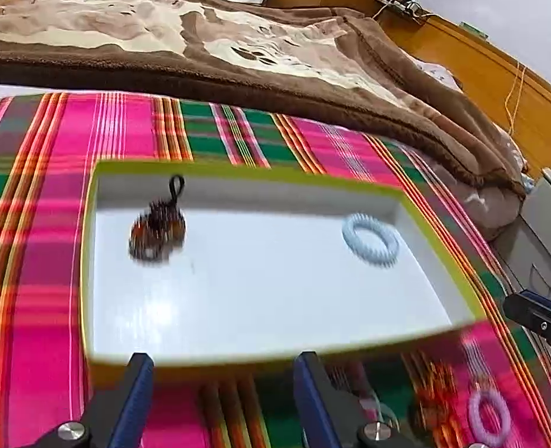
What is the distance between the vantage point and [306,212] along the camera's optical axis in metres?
0.307

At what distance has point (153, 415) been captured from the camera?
147mm

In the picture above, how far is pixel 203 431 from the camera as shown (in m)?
0.150

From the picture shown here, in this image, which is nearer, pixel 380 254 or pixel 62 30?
pixel 380 254

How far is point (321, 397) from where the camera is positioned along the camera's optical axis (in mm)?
88

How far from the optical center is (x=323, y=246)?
283 mm

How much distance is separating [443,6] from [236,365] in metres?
2.167

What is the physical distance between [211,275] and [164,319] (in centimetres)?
4.6

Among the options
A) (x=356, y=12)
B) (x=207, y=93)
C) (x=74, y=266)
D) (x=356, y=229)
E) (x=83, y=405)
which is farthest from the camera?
(x=356, y=12)

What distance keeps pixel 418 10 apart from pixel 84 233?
2114mm

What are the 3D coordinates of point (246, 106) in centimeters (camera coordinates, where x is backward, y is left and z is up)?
(-55.3, 4.2, 18.7)

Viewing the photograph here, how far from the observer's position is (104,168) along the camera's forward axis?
0.226m

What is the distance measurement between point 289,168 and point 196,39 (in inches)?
30.12

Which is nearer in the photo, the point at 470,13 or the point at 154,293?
the point at 154,293

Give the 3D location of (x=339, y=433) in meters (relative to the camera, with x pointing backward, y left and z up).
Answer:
(-0.074, -0.016, -0.048)

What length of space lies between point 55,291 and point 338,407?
167 mm

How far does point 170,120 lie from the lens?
356mm

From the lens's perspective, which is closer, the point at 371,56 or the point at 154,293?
the point at 154,293

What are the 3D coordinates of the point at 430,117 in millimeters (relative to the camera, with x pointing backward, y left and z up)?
(-989, -470, 326)

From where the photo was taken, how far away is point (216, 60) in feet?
2.250

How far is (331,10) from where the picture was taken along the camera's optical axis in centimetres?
173.2

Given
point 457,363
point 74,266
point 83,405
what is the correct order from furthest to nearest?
1. point 457,363
2. point 74,266
3. point 83,405

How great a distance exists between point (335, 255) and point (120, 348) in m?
0.176
